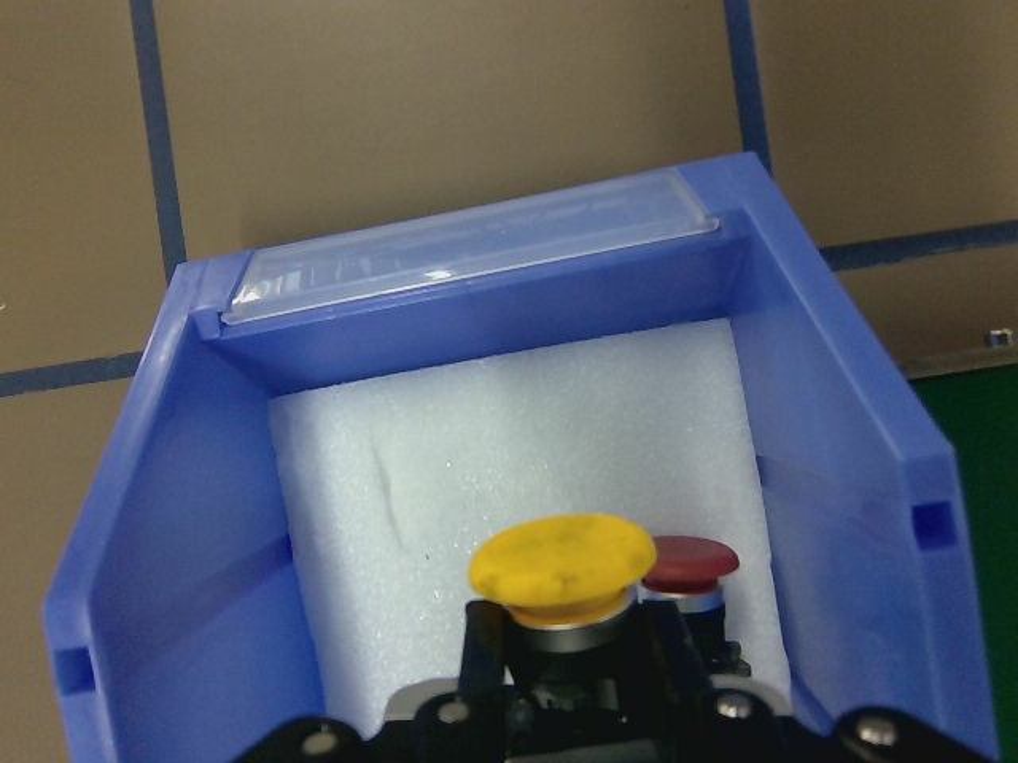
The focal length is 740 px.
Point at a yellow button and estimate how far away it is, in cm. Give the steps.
Location: (567, 568)
Endpoints: (469, 578), (655, 561)
Apparent span = sqrt((655 - 469)**2 + (578 - 561)**2) = 187 px
Physical span ~ 3.9 cm
Distance = focal length * physical span / apparent span = 740 * 3.9 / 187 = 15.4 cm
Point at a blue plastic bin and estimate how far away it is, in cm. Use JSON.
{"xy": [182, 647], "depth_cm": 20.6}
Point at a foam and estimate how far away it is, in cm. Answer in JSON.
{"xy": [404, 468], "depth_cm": 27.5}
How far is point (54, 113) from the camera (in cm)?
31.1
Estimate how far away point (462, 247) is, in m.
0.240
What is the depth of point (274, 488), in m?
0.274
